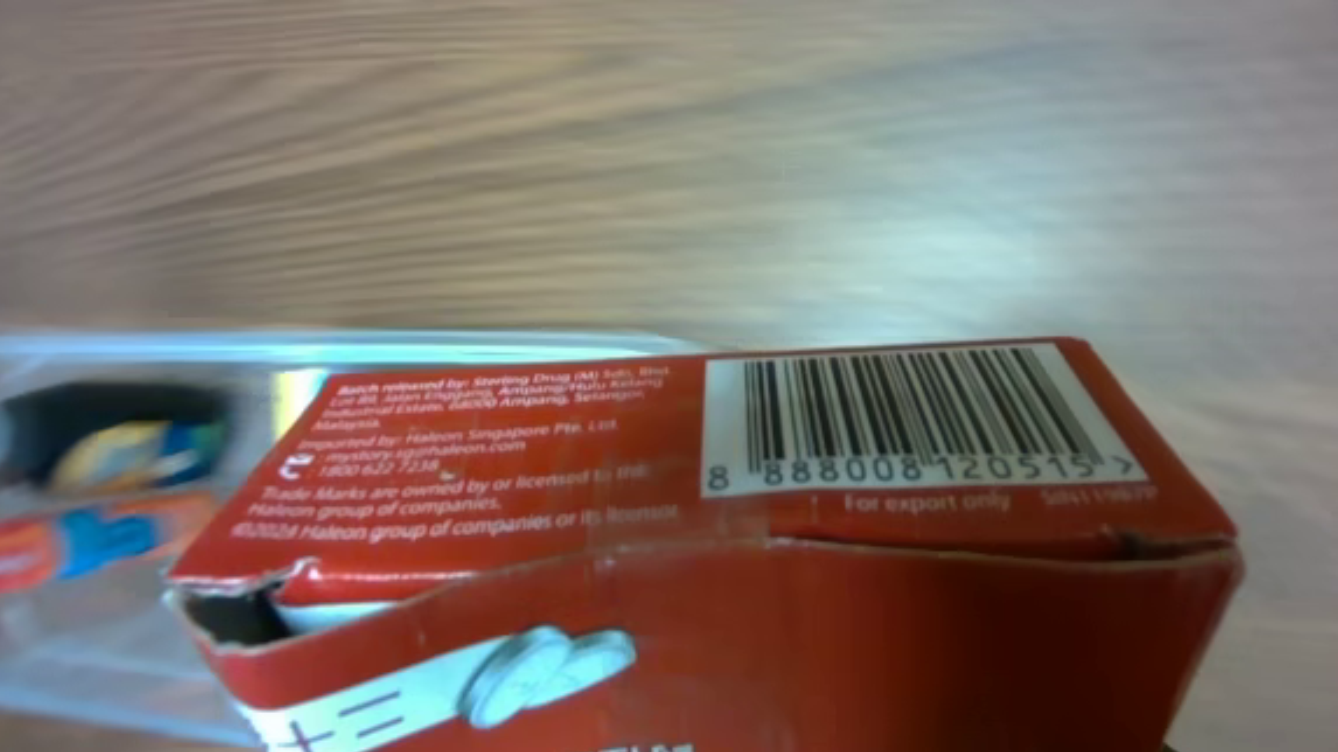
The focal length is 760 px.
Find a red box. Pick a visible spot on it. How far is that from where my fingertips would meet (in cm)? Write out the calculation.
Where the fingertips would meet: at (724, 695), depth ≈ 9.5 cm
Red box: at (771, 594), depth ≈ 5.1 cm
Forward = object depth - fingertip depth = 5.1 - 9.5 = -4.4 cm
Right of the fingertips ≈ 0.3 cm
Down from the fingertips ≈ -2.3 cm
Distance = √(forward² + right² + down²) = √((-4.4)² + 0.3² + (-2.3)²) = 5.0 cm
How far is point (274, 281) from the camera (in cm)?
35.8
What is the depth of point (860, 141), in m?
0.29
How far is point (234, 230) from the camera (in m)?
0.36
